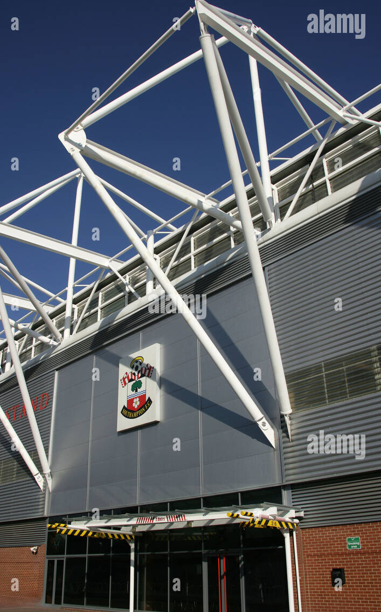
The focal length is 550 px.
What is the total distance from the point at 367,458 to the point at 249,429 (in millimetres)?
3833

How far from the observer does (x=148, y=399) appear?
19.6 m

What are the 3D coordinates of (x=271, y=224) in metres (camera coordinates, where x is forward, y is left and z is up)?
(17.59, -2.59, 2.60)

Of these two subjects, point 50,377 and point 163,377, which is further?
point 50,377

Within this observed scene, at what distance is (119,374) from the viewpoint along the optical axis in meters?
21.7

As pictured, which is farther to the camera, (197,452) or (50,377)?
(50,377)

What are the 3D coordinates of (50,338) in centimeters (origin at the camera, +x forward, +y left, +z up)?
(2833, 729, -172)

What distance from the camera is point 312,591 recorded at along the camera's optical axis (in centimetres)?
1320

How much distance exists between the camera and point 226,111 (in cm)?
1428

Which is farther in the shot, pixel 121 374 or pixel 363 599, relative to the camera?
pixel 121 374

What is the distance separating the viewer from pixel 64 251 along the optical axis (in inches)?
943

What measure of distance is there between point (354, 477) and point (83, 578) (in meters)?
12.7

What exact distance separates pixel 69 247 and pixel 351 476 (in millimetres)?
15761

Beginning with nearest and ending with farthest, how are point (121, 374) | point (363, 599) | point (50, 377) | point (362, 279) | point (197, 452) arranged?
point (363, 599), point (362, 279), point (197, 452), point (121, 374), point (50, 377)

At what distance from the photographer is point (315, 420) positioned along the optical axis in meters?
14.4

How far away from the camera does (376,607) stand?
470 inches

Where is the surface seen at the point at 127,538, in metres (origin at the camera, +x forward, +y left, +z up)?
(18.20, 2.14, -7.89)

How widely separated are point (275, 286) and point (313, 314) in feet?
6.06

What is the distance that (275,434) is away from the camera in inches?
601

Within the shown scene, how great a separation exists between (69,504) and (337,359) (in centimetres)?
1374

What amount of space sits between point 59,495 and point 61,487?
0.33 metres

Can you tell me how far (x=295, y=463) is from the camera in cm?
1454

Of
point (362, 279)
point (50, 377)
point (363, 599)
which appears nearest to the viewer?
point (363, 599)
